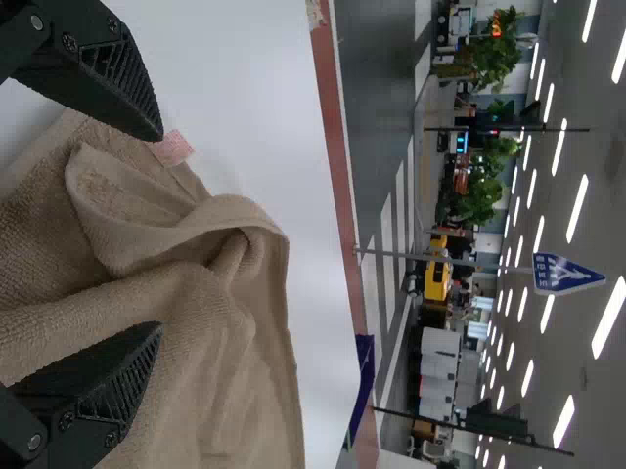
(1) When you look at this photo, can you tell me which of the two, the point at (359, 345) or the point at (416, 379), is positioned farther away from the camera that took it?
Solution: The point at (416, 379).
(2) Does the camera see the point at (512, 67) from a shorter distance than the point at (31, 260)? Reply YES or NO.
Solution: NO.
(3) Does the point at (224, 84) sit beyond the 0.7 m mark from the camera? Reply YES or NO.
Solution: NO.
